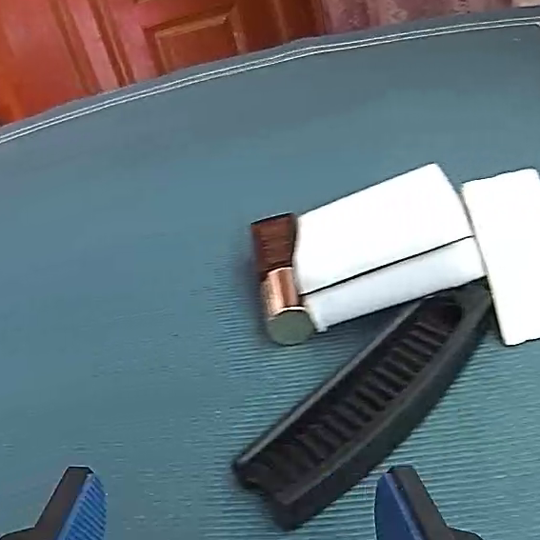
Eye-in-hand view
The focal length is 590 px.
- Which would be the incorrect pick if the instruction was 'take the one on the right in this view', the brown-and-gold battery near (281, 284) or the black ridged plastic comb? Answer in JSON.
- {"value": "the brown-and-gold battery"}
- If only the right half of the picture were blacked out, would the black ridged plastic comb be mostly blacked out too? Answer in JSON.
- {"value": "yes"}
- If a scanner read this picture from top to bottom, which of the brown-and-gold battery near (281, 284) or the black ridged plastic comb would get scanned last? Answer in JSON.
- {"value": "the black ridged plastic comb"}
